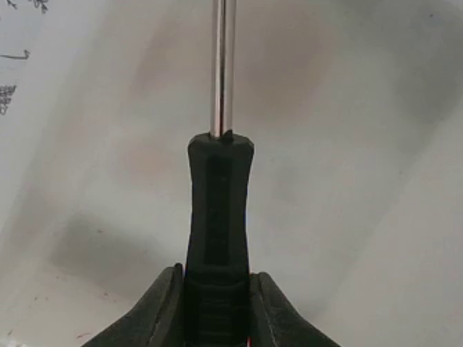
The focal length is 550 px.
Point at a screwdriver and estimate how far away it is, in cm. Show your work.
Pixel: (216, 275)
Opposite edges: (190, 143), (252, 145)
Size in the image = √((252 - 190)² + (145 - 143)²) = 62 px
Physical size ≈ 1.5 cm
Distance from the camera = focal length · physical size / size in the image = 550 · 1.5 / 62 = 13.3 cm
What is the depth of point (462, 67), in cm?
17.9
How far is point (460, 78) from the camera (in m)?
0.180
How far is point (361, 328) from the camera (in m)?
0.209
